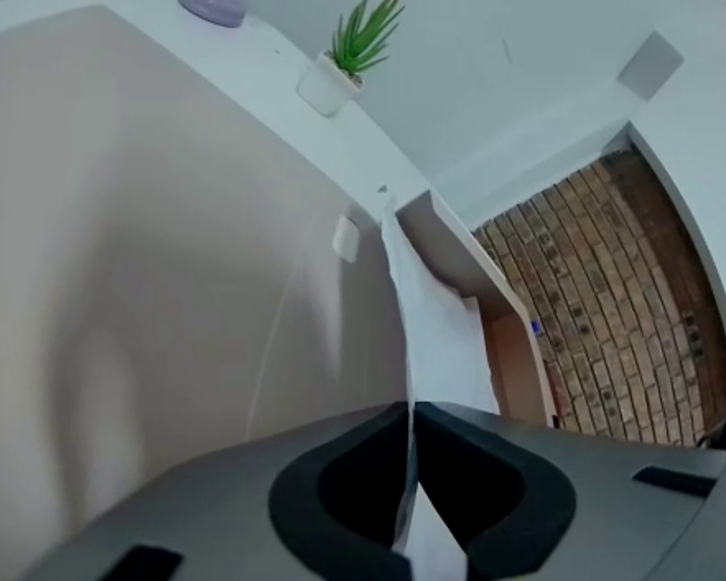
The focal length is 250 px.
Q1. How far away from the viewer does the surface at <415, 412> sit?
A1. 9.4 cm or so.

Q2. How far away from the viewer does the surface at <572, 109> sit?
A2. 52.0 cm or so.

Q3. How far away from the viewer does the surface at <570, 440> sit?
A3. 5.2 cm or so.

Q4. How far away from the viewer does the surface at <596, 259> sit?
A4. 65.6 cm or so.

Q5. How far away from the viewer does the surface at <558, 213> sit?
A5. 73.9 cm or so.

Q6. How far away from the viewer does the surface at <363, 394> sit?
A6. 12.6 cm or so.

